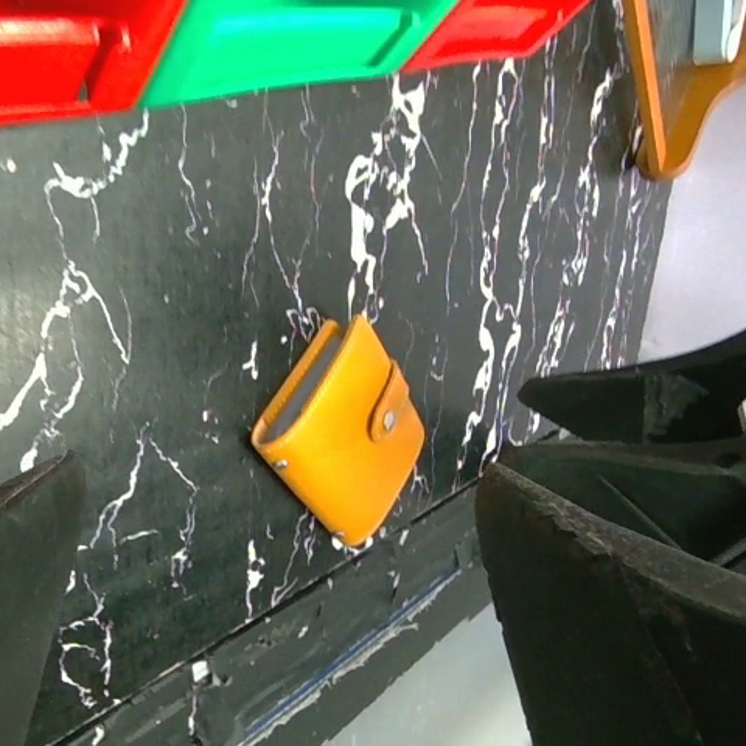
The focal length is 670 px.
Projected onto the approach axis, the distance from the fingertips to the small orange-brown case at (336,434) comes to 0.095 m.
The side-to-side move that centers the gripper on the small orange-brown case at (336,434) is 0.026 m right.
